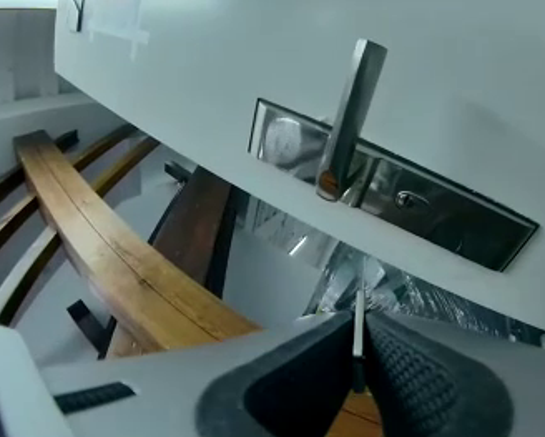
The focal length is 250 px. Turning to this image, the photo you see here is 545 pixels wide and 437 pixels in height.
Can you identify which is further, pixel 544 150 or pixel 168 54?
pixel 168 54

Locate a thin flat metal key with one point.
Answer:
[358,328]

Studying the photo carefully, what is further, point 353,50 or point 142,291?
point 142,291

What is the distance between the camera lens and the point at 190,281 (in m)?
0.603

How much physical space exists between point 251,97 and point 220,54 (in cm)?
7.3

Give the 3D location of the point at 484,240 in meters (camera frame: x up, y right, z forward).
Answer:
(-0.029, 0.217, 0.201)

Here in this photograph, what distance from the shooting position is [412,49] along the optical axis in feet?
0.549

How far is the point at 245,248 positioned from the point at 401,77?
2847mm

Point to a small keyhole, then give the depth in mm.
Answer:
[404,201], 235 mm

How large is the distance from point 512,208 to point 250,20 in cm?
35.5

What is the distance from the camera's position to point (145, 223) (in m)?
2.909

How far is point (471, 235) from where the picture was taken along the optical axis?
208 mm

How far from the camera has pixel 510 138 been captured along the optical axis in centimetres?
14.8

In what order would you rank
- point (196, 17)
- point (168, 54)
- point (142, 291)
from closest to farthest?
point (196, 17) → point (168, 54) → point (142, 291)

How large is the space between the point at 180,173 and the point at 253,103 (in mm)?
3638

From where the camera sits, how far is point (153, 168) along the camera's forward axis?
365.9 cm

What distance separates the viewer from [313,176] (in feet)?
0.942

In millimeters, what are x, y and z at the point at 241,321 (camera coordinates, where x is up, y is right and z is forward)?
(-218, -72, 542)

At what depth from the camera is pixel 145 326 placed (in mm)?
495
